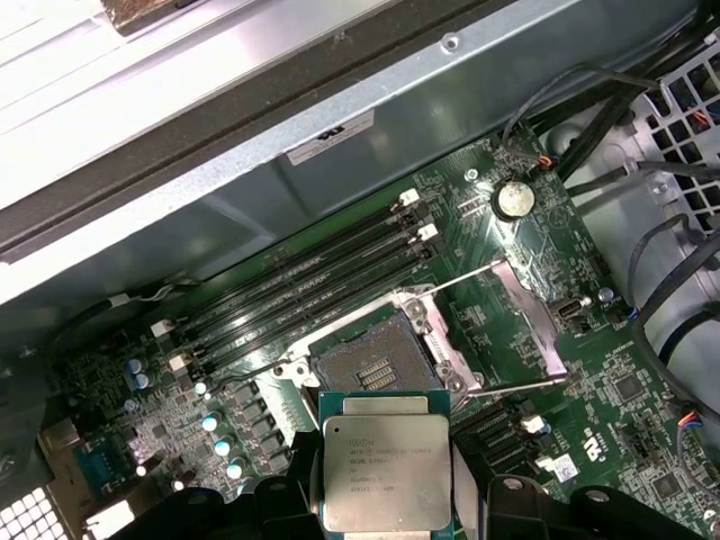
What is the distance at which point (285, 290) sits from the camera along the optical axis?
0.812 feet

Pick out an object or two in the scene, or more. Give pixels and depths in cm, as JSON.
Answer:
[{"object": "cpu cover", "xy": [528, 302], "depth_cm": 24.8}]

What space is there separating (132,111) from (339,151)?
7.19 inches

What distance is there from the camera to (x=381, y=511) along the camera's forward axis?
5.71 inches

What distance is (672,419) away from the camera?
0.808 feet

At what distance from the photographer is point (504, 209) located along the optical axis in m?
0.245

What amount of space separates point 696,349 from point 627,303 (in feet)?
0.153

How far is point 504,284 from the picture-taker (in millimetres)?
248

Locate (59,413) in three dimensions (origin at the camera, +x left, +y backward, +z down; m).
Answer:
(0.155, -0.226, 0.071)

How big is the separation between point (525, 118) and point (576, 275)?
0.092 metres

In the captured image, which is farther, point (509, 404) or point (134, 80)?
point (134, 80)

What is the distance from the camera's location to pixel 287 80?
10.0 cm

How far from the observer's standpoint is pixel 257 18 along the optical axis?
0.886 ft

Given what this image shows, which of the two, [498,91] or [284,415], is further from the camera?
[284,415]

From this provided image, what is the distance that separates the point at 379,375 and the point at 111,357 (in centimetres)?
15.0

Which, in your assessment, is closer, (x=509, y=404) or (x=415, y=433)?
(x=415, y=433)

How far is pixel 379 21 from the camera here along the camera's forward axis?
0.100 m

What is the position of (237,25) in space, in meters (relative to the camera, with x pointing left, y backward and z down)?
(0.075, -0.270, -0.154)
